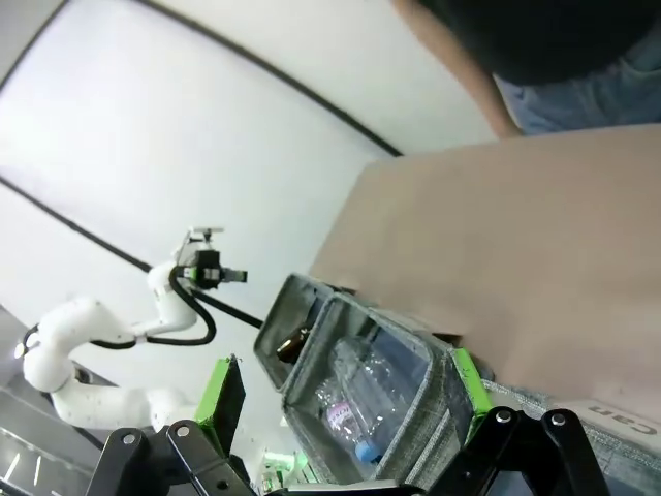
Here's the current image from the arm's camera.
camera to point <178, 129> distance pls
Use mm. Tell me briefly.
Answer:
The depth of point <178, 129> is 1240 millimetres.
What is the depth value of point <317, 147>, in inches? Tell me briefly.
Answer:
The estimated depth of point <317, 147> from the camera is 55.5 inches.
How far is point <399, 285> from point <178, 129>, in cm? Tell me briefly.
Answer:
The straight-line distance between point <399, 285> and point <178, 129> is 103.6 centimetres.
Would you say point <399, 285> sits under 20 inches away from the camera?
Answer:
no
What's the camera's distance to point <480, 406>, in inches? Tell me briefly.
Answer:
Relative to the camera, point <480, 406> sits at a depth of 3.8 inches.
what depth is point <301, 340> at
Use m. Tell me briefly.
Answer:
Point <301, 340> is at a depth of 0.789 metres.
